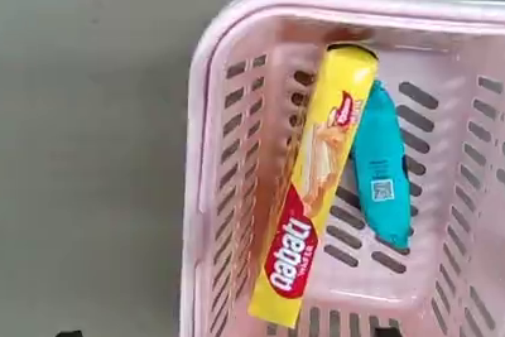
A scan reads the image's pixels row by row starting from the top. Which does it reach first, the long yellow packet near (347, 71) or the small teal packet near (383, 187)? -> the long yellow packet
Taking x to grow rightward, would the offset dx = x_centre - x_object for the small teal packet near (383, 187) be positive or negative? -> negative
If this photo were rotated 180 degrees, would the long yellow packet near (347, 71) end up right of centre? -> no
